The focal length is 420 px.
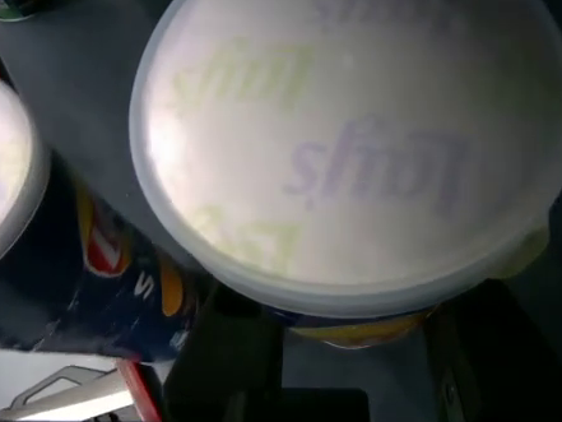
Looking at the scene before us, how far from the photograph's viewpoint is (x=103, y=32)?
41.5cm

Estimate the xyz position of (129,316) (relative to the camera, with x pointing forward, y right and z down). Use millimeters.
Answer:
(183, -64, 45)

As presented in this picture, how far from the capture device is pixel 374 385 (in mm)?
267

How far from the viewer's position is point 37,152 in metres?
0.11

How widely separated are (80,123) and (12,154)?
294mm

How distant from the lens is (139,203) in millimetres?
334

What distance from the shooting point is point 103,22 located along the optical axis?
42.1cm

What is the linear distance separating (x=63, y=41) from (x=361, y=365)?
394 mm

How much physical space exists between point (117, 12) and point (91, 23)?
2.8cm

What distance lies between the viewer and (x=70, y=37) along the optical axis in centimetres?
41.3

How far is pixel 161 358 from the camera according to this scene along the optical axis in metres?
0.26

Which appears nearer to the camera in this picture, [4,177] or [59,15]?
[4,177]

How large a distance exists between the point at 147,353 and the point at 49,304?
4.34 inches

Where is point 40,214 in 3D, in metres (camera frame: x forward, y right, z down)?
(0.110, -0.060, 0.001)

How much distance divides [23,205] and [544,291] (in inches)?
12.13

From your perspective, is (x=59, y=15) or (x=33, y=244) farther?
(x=59, y=15)

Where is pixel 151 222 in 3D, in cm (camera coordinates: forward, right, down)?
(32.5, -9.7, 0.9)

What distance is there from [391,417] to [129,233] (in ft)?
0.65

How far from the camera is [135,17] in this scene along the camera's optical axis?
422 mm

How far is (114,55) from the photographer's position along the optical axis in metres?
0.40

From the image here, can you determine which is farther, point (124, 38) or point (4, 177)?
point (124, 38)
